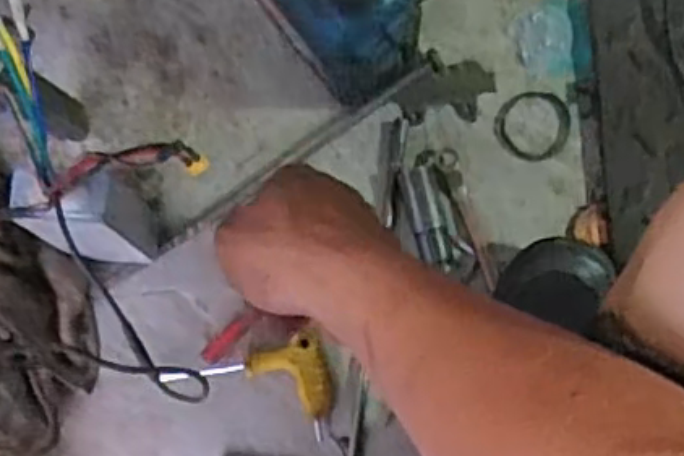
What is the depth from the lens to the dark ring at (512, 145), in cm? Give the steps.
Edges: (493, 126), (571, 126)
Real size across the line of sight: about 5.9 cm
Size in the image = 571 - 493 = 78 px
Focal length: about 920 px
Depth = focal length * real size / size in the image = 920 * 5.9 / 78 = 69.6 cm
